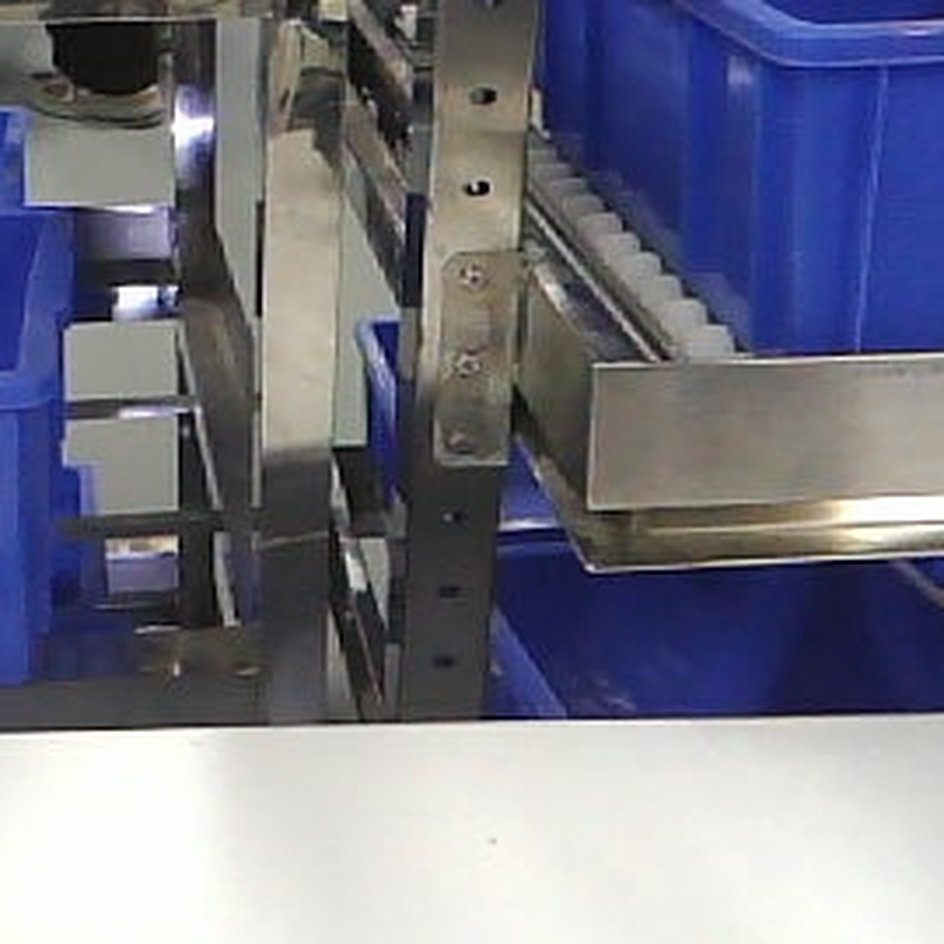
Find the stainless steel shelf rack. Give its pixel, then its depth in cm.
(655, 449), 76.0 cm
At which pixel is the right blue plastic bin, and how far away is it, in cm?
(917, 110), 74.4 cm
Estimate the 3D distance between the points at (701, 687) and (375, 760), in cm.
75.5
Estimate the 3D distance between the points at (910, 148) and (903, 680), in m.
0.740
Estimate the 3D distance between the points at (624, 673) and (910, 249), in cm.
72.8
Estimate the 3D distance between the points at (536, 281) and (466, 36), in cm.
13.2
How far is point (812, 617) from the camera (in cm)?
142.6
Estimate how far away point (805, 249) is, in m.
0.760
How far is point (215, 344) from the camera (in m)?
1.474
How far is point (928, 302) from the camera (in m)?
0.774
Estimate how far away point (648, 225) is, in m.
0.968
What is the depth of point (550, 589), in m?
1.388
